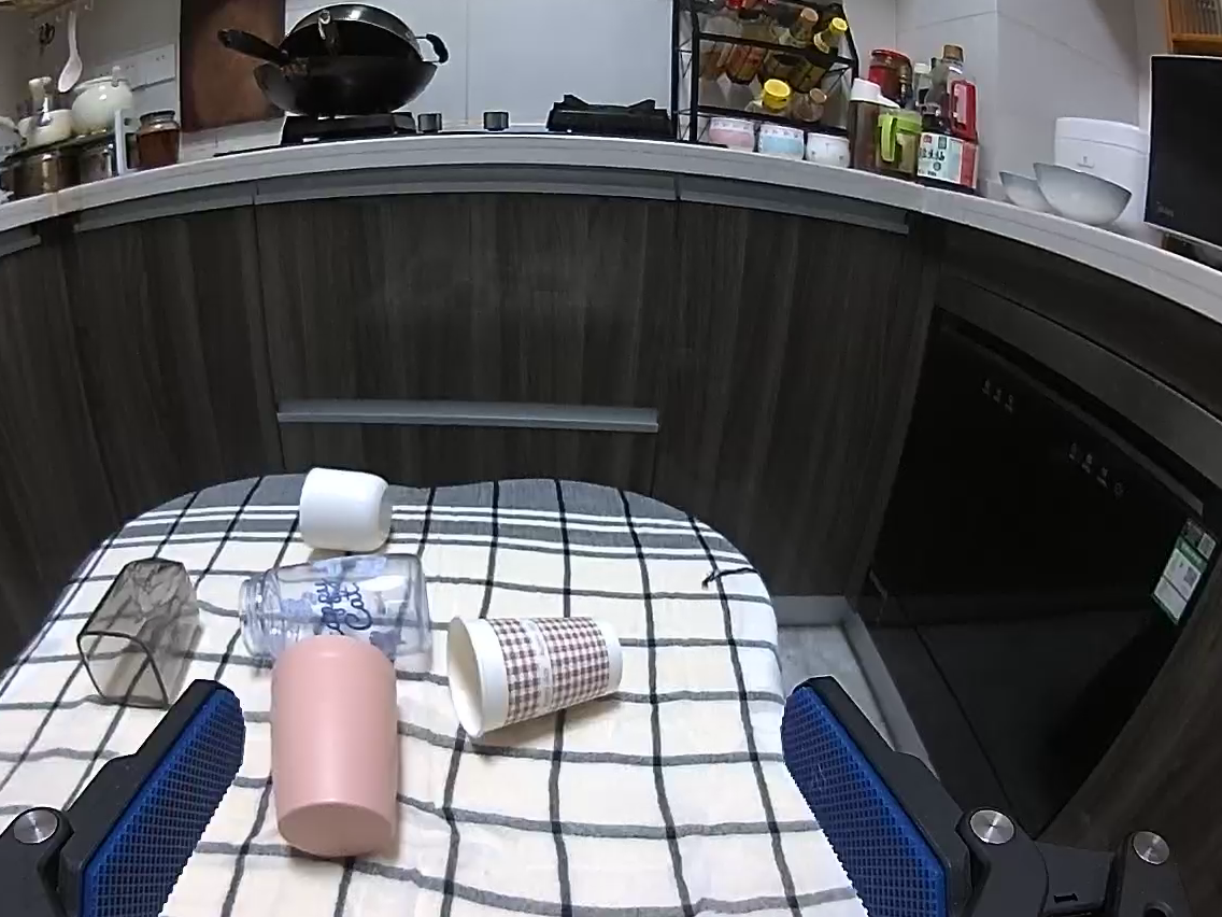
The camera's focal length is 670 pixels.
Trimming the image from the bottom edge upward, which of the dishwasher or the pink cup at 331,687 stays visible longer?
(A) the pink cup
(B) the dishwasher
(B) the dishwasher
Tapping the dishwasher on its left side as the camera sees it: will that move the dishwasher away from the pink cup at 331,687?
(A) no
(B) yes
(B) yes
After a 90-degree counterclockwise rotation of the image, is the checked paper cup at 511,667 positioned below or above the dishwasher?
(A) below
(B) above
(A) below
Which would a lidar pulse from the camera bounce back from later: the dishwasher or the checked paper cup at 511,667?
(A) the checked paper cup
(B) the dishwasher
(B) the dishwasher
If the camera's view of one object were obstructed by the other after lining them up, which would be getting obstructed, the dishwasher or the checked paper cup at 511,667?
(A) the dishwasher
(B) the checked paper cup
(A) the dishwasher
